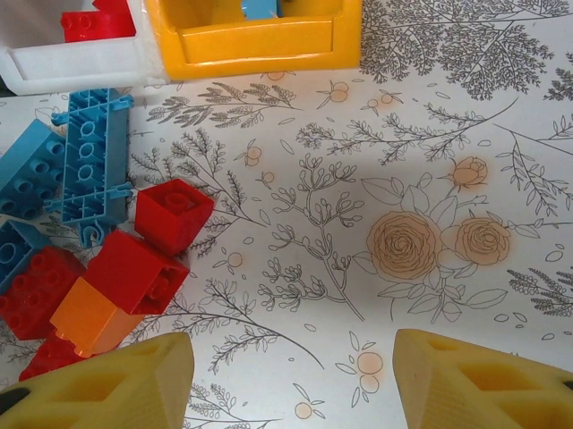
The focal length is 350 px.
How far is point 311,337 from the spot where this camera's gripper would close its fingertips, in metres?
0.10

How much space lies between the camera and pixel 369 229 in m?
0.20

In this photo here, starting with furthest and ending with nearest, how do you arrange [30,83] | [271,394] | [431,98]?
[30,83], [431,98], [271,394]

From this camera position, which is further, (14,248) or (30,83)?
(30,83)

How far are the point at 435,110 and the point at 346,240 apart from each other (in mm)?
97

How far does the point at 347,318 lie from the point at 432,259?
0.184ft

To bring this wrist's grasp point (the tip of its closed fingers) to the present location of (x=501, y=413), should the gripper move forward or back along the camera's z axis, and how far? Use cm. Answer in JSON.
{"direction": "back", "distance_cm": 3.9}

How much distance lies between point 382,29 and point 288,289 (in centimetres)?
18.2

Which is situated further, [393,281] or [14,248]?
[14,248]

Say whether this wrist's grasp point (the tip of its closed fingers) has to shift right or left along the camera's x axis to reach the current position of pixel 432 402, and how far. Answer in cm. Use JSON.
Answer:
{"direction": "right", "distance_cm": 2.8}

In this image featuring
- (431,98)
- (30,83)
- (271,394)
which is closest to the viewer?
(271,394)

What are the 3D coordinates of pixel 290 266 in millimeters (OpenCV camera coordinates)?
(1, 30, 202)

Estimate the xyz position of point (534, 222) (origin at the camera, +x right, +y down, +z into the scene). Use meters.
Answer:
(0.131, 0.005, 0.184)

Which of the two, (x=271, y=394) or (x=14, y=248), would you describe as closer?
(x=271, y=394)

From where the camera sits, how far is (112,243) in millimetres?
193

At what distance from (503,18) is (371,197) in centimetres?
14.5

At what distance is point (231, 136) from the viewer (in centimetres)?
23.3

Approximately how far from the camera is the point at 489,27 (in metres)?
0.22

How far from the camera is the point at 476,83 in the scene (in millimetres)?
211

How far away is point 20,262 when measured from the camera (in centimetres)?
20.8

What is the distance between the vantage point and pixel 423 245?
0.19m

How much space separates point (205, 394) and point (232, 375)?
0.02 metres

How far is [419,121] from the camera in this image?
21.1 cm

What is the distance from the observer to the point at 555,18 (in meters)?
0.21

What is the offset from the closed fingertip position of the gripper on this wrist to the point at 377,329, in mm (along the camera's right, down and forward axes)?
(46, 25, 91)

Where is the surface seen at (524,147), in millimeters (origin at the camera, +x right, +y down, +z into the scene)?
(133, -38, 195)

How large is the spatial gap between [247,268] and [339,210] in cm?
6.4
